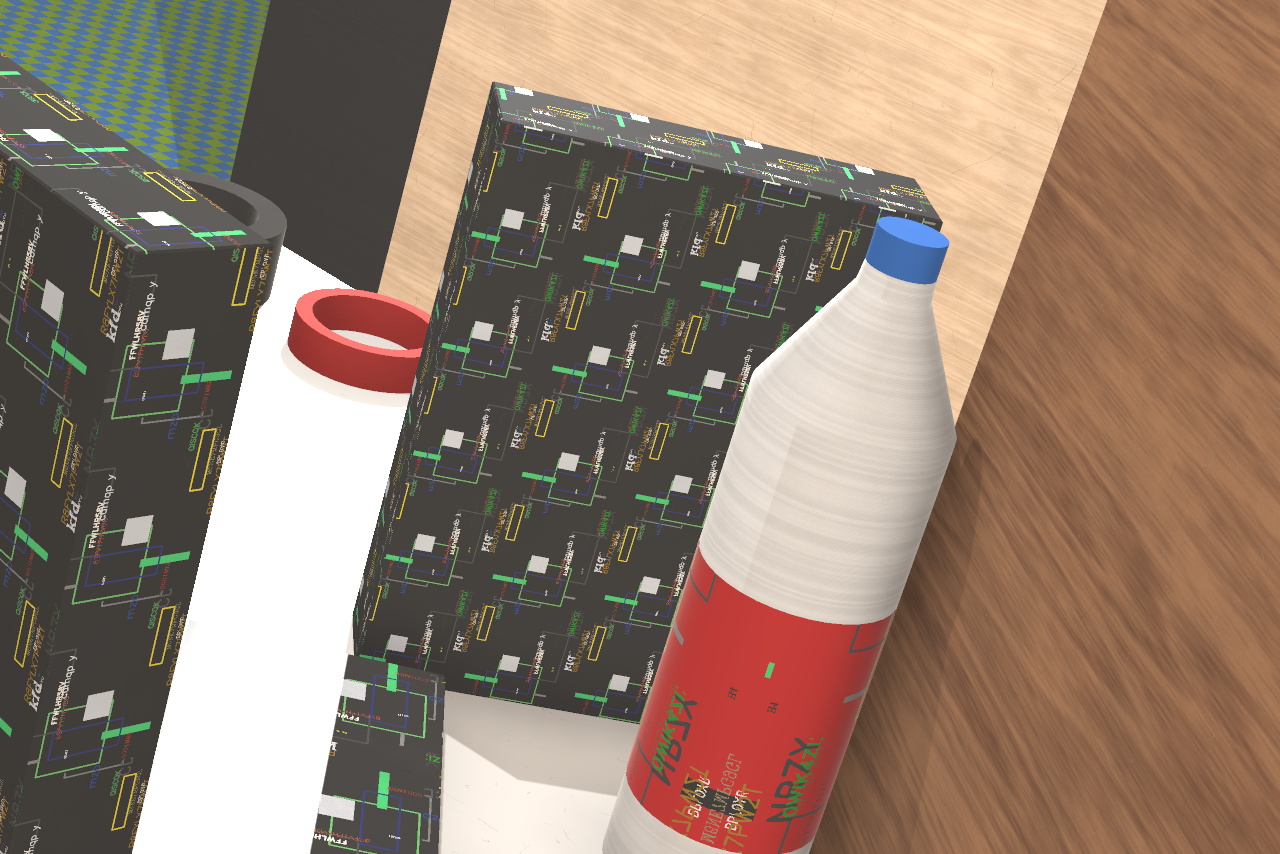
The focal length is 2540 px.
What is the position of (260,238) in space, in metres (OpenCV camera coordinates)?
(-0.125, -0.062, 0.834)

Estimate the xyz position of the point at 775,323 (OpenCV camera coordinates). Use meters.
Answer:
(0.061, -0.047, 1.150)

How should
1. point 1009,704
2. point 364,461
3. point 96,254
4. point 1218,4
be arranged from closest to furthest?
point 96,254 → point 1218,4 → point 1009,704 → point 364,461

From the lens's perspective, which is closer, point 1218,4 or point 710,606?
point 1218,4

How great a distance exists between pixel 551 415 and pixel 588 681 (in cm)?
14.3

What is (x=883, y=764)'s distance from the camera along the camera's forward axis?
3.487 feet

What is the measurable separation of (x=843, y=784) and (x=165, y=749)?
11.43 inches

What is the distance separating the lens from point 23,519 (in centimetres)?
85.4

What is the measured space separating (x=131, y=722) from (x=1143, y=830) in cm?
35.1

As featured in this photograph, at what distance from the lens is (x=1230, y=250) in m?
0.850

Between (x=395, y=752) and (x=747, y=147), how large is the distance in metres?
0.316

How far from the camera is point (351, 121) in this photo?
10.480 ft

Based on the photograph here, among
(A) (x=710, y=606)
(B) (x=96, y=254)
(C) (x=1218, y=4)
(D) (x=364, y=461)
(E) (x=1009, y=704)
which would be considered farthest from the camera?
(D) (x=364, y=461)

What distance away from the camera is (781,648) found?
1036mm

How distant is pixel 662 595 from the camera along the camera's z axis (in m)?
1.204

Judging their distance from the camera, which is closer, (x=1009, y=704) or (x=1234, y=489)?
(x=1234, y=489)

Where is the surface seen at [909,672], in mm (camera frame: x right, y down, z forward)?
(112, 102, 1053)

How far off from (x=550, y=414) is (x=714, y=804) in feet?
0.657

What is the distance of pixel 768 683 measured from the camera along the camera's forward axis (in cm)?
104.3

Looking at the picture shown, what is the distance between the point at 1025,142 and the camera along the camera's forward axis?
1.686m

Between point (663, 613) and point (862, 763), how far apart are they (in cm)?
15.8

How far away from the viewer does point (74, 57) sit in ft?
13.934

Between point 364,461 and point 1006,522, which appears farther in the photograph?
point 364,461
